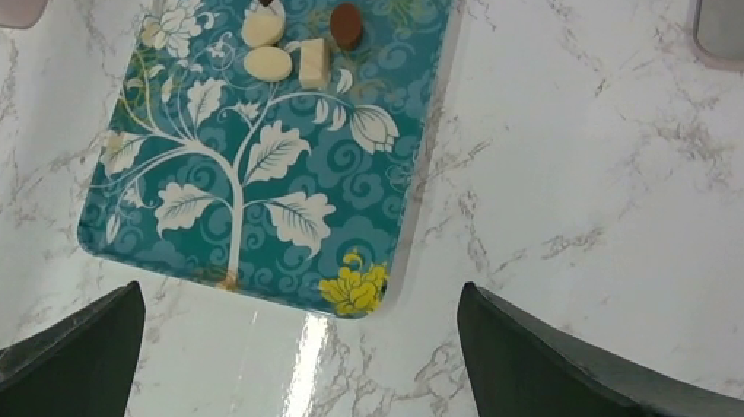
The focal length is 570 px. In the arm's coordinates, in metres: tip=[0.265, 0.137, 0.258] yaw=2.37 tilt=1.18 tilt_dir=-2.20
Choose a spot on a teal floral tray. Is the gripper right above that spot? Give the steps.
Teal floral tray: at (251, 187)
Going straight down, the gripper lands at: (430, 353)
Gap right in the image: about -0.125 m
Gap up in the image: about 0.128 m
Image right, in the arm's axes = (cos(yaw), sin(yaw)) = (cos(2.37), sin(2.37)) = (-0.717, 0.697)
Image up, in the arm's axes = (-sin(yaw), cos(yaw)) = (-0.697, -0.717)
Move = gap right * image right + gap up * image up = -0.125 * (-0.717, 0.697) + 0.128 * (-0.697, -0.717) = (0.000, -0.179) m
Target = tip + move = (0.265, 0.137) + (0.000, -0.179) = (0.265, -0.042) m
Distance to move = sqrt(0.000^2 + (-0.179)^2) = 0.179 m
Lined up (within 0.02 m)? 0.179 >= 0.02, so no
